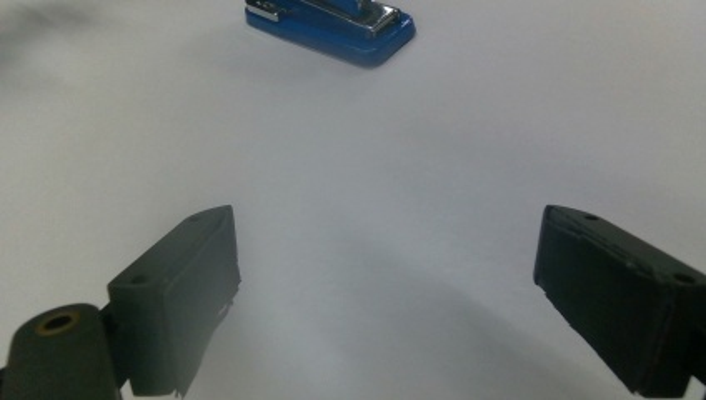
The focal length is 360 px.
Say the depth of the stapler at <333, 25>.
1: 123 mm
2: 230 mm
2
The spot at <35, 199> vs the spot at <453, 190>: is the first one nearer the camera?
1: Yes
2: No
2
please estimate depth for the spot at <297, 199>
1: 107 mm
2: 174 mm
2
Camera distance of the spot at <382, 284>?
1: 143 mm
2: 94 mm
1
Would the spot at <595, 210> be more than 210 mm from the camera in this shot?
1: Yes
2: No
2
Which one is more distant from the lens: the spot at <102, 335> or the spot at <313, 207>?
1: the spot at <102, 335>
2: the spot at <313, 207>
2
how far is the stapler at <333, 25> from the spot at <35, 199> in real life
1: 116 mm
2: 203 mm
2
